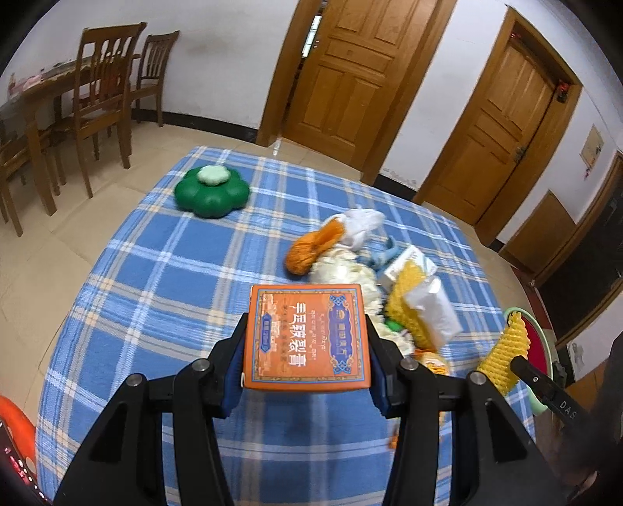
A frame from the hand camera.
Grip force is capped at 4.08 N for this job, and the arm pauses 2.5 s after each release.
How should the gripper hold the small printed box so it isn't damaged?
Grip it gently by its opposite sides so the box isn't crushed.
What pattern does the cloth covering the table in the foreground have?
Plaid checks
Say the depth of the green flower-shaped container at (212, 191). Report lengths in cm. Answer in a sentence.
I'd estimate 24.9 cm.
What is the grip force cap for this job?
4.08 N
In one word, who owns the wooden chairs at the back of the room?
Unknown
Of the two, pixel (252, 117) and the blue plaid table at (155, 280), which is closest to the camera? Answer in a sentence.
The blue plaid table at (155, 280) is in front.
